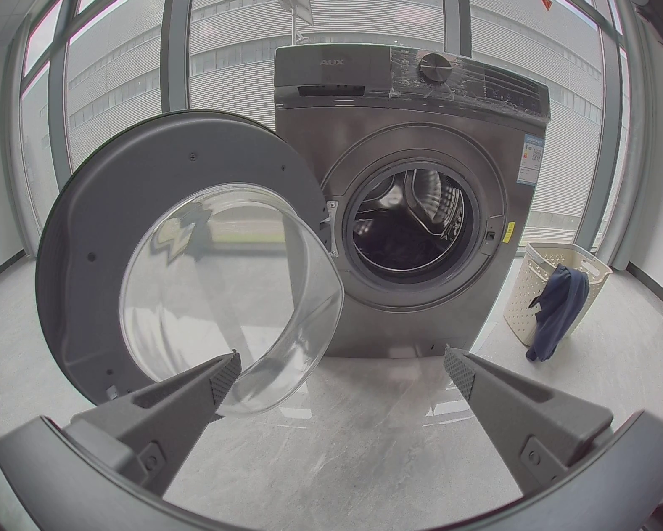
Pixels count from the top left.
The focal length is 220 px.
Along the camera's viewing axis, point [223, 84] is 90.2 centimeters out.
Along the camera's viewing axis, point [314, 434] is 52.0 centimeters out.
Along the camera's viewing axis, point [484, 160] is 36.5 centimeters out.
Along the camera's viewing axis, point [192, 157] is 17.8 centimeters out.
